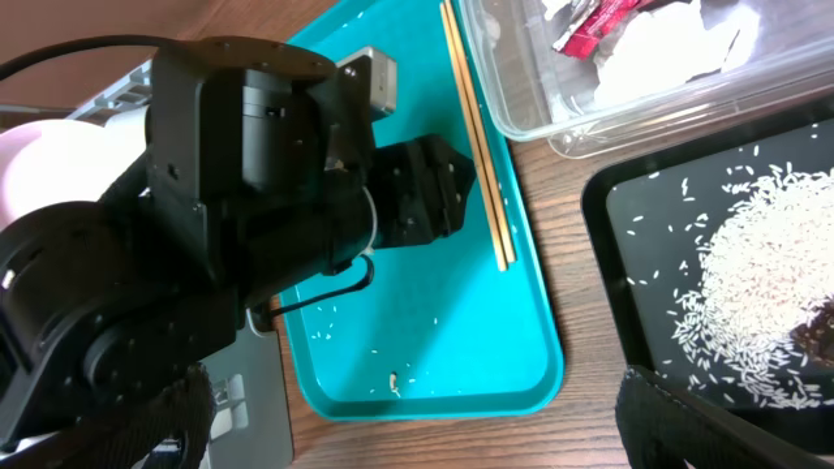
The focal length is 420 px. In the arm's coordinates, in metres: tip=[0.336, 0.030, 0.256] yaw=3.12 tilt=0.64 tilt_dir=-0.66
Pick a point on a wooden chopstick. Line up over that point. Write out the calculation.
Wooden chopstick: pixel (493, 194)
Where the gripper would land: (594, 261)
Gap right in the image ≈ -0.080 m
Gap up in the image ≈ 0.050 m
Image right, in the arm's axes = (cos(yaw), sin(yaw)) = (cos(3.12), sin(3.12)) = (-1.000, 0.022)
Image up, in the arm's axes = (-sin(yaw), cos(yaw)) = (-0.022, -1.000)
Move = gap right · image right + gap up · image up = -0.080 · (-1.000, 0.022) + 0.050 · (-0.022, -1.000) = (0.079, -0.052) m
Target = tip + move = (0.336, 0.030) + (0.079, -0.052) = (0.415, -0.022) m
Length of the move = √(0.079² + (-0.052)²) = 0.095 m
Lined up before moving (within 0.02 m)? 0.095 ≥ 0.02, so no
